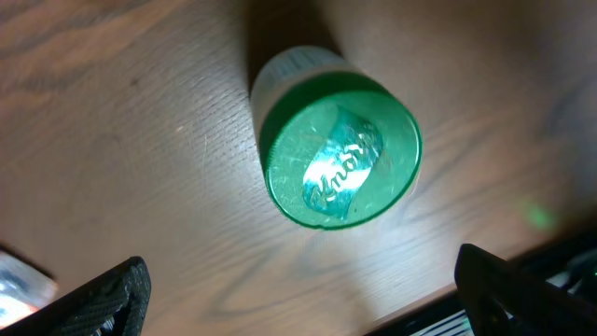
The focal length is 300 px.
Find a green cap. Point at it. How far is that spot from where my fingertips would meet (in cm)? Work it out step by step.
Where the fingertips would meet: at (295, 277), depth ≈ 9.5 cm
Green cap: at (340, 141), depth ≈ 12.1 cm
Forward = object depth - fingertip depth = 12.1 - 9.5 = 2.6 cm
Right of the fingertips ≈ 1.8 cm
Down from the fingertips ≈ -4.5 cm
Straight-line distance = √(forward² + right² + down²) = √(2.6² + 1.8² + (-4.5)²) = 5.5 cm
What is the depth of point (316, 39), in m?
0.175
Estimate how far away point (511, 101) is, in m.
0.222
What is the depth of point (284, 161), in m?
0.120
